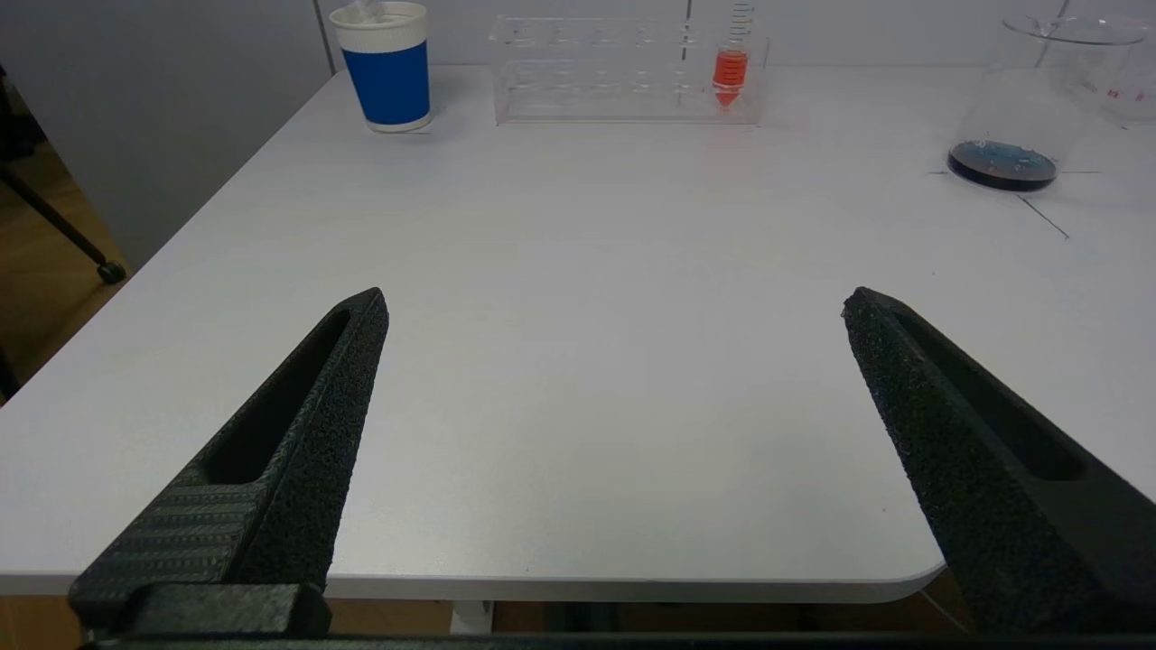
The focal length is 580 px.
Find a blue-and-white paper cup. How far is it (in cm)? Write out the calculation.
Position in the image: (379, 28)
Edge pixels: (349, 68), (427, 65)
Apparent size = √((427 - 349)² + (68 - 65)²) = 78 px
Actual size ≈ 6.5 cm
Depth = focal length × actual size / apparent size = 580 × 6.5 / 78 = 48.3 cm
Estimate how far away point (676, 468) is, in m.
0.25
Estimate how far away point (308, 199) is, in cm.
43.1
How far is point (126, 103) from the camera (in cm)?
75.6
